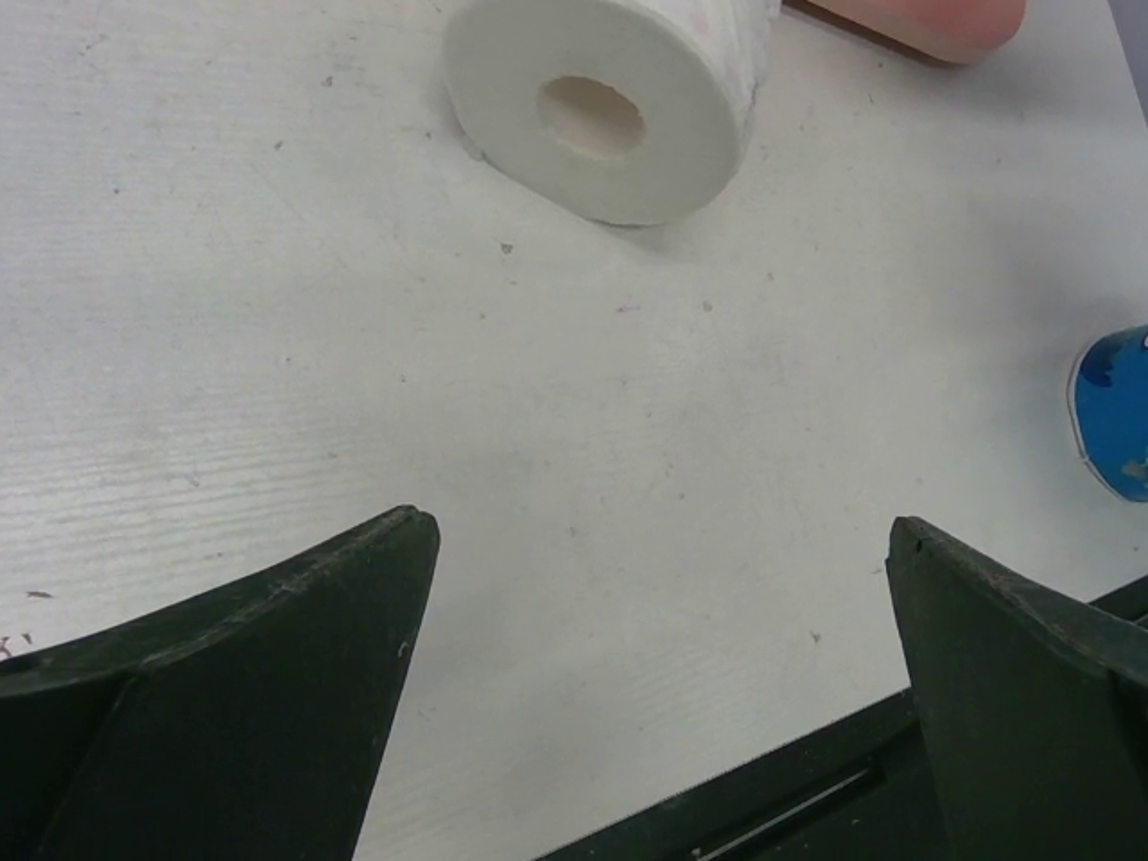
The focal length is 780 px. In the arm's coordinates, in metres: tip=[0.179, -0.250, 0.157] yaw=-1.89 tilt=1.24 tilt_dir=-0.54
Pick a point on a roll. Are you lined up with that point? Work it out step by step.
Roll: pixel (601, 88)
Spot straight below the gripper: (446, 589)
Error right in the picture ≈ 0.019 m
Error up in the picture ≈ 0.169 m
Picture right, in the arm's axes = (cos(yaw), sin(yaw)) = (cos(-1.89), sin(-1.89)) = (-0.314, -0.949)
Picture up, in the arm's axes = (-sin(yaw), cos(yaw)) = (0.949, -0.314)
Move = error right * picture right + error up * picture up = 0.019 * (-0.314, -0.949) + 0.169 * (0.949, -0.314) = (0.154, -0.071) m
Target = tip + move = (0.179, -0.250) + (0.154, -0.071) = (0.333, -0.321) m
Length of the move = sqrt(0.154^2 + (-0.071)^2) = 0.170 m
Lined up (within 0.02 m)? 0.170 >= 0.02, so no
